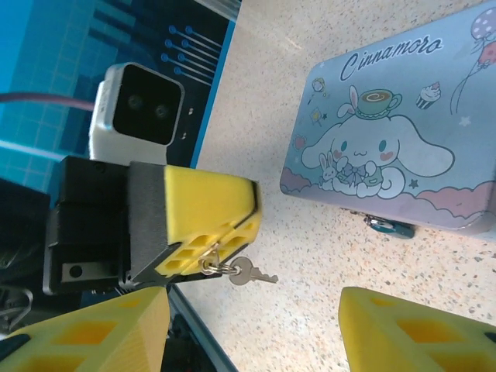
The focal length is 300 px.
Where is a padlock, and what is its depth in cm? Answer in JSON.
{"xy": [385, 225], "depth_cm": 23.2}
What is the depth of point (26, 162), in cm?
64.7
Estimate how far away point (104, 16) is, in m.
0.685
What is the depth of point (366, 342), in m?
0.073
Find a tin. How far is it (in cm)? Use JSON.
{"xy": [395, 132], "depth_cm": 19.7}
